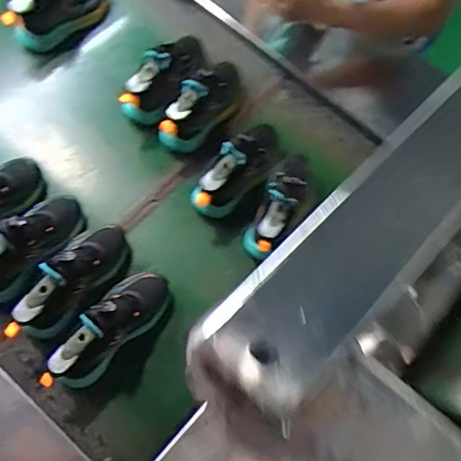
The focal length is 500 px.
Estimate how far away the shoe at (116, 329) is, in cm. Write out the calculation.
Edges: (53, 379), (162, 275)
Real span across the view ≈ 23.7 cm
Span in pixels = sqrt((162 - 53)^2 + (379 - 275)^2) = 151 px
Depth = focal length * real span / span in pixels = 500 * 23.7 / 151 = 78.5 cm
